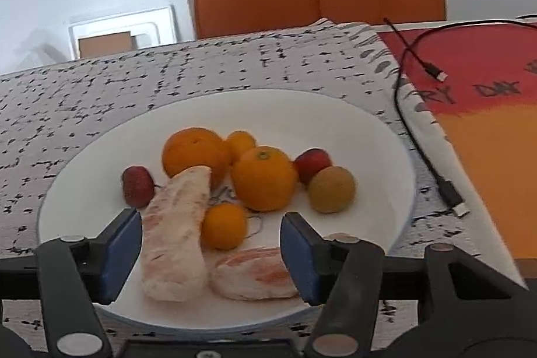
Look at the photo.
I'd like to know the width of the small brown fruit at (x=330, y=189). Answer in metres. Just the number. 0.027
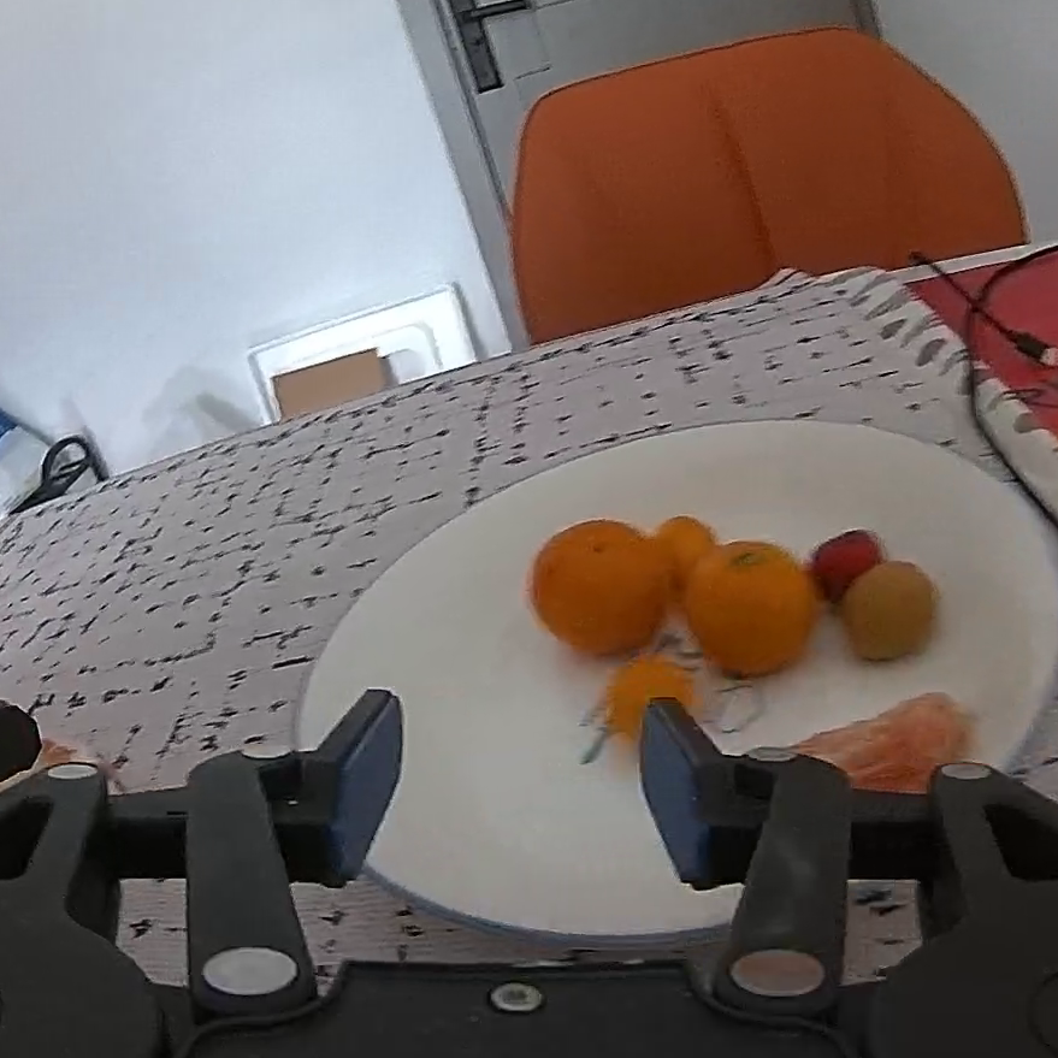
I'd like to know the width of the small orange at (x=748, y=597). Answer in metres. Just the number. 0.035
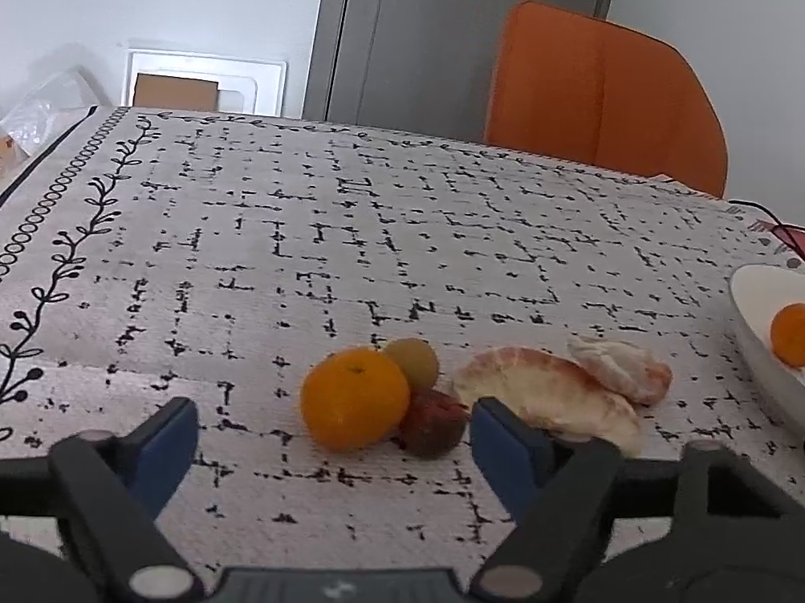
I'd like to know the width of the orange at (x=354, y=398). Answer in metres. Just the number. 0.037
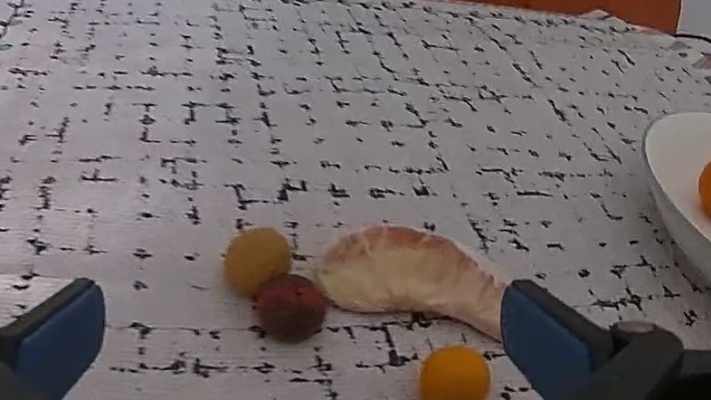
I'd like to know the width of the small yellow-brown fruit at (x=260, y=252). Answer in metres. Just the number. 0.028
